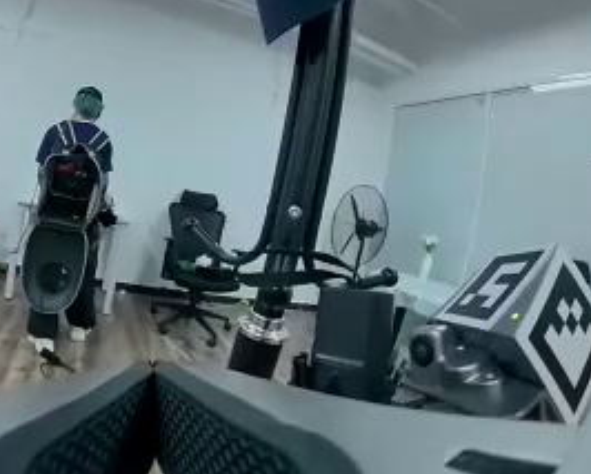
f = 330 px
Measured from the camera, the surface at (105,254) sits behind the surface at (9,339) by 2.9 ft.
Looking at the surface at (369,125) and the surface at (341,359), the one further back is the surface at (369,125).
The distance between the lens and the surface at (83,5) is 6.8 ft.
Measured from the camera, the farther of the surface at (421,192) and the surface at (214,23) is the surface at (421,192).
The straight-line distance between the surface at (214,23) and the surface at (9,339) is 10.4 ft.
